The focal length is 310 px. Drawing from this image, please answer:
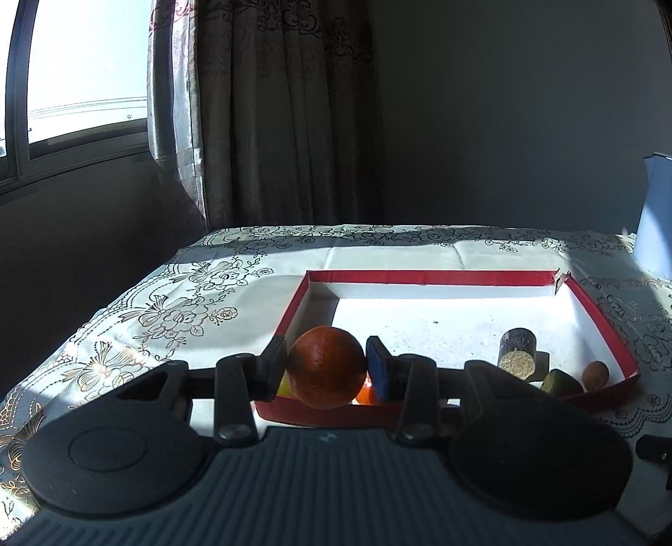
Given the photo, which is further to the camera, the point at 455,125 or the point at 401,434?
the point at 455,125

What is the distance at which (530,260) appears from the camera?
0.422 m

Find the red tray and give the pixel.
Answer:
(605, 324)

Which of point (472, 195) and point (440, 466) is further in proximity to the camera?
point (472, 195)

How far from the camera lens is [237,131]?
65.3 cm

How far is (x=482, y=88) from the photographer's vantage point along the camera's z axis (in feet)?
3.181

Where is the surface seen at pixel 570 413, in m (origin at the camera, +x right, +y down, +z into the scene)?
(0.059, 0.036, 0.052)

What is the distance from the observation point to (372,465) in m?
0.051

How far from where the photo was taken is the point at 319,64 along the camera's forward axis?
2.633 ft

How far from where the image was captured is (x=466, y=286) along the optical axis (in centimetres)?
32.6

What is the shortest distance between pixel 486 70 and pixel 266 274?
1.168 metres

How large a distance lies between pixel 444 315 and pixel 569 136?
45.49 inches

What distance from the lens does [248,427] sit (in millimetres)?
63

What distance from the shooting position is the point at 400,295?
1.114ft

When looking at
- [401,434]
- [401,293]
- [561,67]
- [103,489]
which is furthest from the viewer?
[561,67]

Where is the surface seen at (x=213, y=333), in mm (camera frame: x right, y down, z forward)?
(-118, 69, 304)

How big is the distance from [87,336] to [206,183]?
0.438 m

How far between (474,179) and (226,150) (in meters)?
0.933
